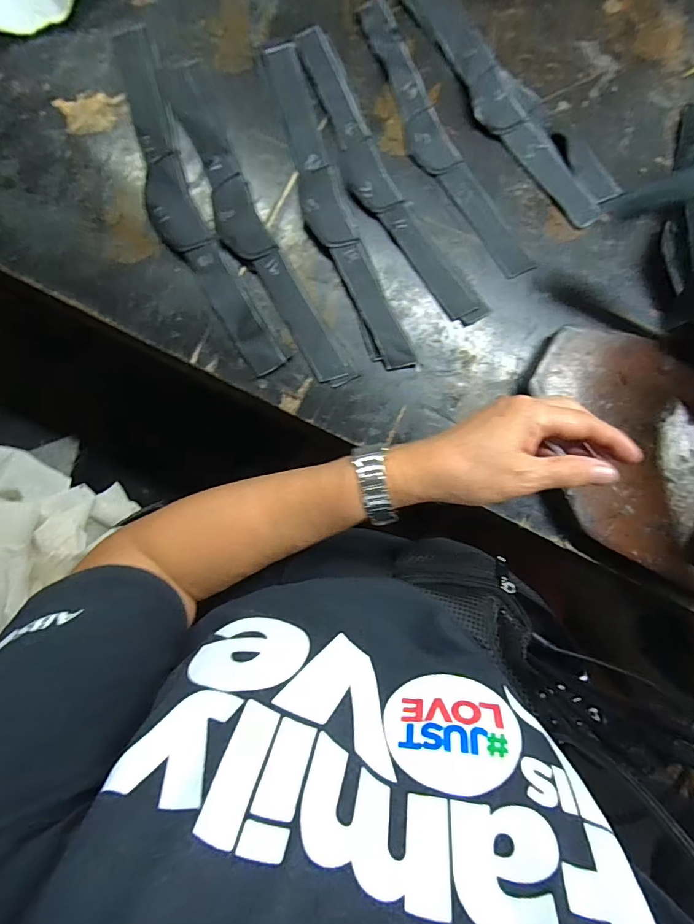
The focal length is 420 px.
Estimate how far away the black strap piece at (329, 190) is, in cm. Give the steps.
Edges: (267, 49), (391, 370)
Physical size ≈ 29.7 cm
Apparent size = sqrt((391 - 267)^2 + (370 - 49)^2) = 344 px
Depth = focal length * physical size / apparent size = 420 * 29.7 / 344 = 36.3 cm
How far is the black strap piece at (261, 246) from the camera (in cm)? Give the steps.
Edges: (167, 72), (329, 384)
Physical size ≈ 30.3 cm
Apparent size = sqrt((329 - 167)^2 + (384 - 72)^2) = 352 px
Depth = focal length * physical size / apparent size = 420 * 30.3 / 352 = 36.2 cm
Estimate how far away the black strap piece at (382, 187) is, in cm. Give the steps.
Edges: (295, 35), (465, 325)
Physical size ≈ 28.8 cm
Apparent size = sqrt((465 - 295)^2 + (325 - 35)^2) = 336 px
Depth = focal length * physical size / apparent size = 420 * 28.8 / 336 = 36.0 cm
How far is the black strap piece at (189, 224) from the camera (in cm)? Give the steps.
Edges: (115, 36), (259, 377)
Physical size ≈ 31.5 cm
Apparent size = sqrt((259 - 115)^2 + (377 - 36)^2) = 370 px
Depth = focal length * physical size / apparent size = 420 * 31.5 / 370 = 35.8 cm
